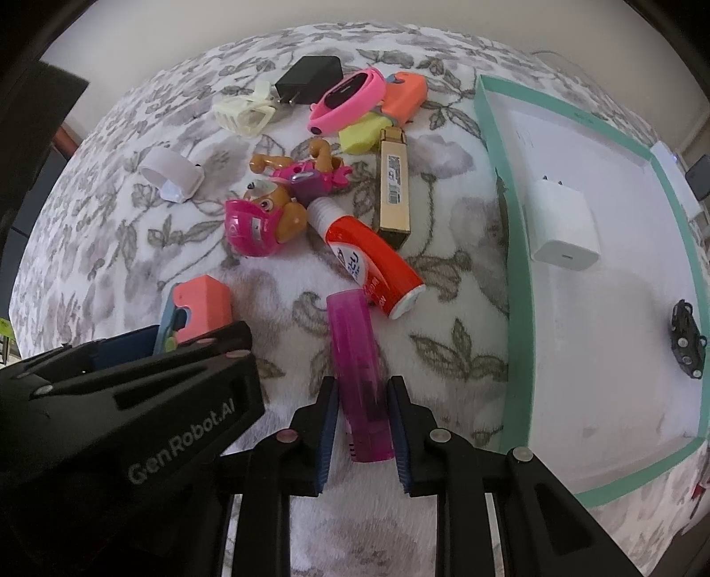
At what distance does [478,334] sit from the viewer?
127mm

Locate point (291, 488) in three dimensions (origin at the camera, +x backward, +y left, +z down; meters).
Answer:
(-0.063, 0.019, 0.049)

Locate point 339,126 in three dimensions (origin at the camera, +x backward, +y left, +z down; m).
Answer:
(-0.153, 0.014, -0.126)

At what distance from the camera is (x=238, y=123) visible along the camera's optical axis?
156 millimetres

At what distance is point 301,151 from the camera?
0.17 metres

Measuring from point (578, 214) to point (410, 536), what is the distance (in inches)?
7.58

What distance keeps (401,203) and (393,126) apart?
0.08 meters

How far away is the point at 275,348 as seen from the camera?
0.13 metres

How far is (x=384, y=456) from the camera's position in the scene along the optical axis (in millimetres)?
110

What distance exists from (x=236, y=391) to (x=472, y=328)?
0.360 feet

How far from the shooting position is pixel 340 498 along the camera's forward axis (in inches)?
4.42

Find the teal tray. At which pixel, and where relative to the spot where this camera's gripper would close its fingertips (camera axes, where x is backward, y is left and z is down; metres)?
[515,311], offset (0.012, -0.074, -0.037)

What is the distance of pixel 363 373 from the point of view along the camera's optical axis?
116mm

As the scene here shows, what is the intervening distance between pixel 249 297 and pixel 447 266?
0.353ft

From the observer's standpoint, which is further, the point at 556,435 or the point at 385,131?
the point at 385,131

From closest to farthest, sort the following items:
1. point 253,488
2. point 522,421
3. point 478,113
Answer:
point 253,488 < point 522,421 < point 478,113

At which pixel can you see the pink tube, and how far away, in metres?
[360,377], 0.116 metres

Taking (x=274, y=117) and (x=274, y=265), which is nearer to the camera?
(x=274, y=265)

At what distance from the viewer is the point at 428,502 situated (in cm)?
10.8
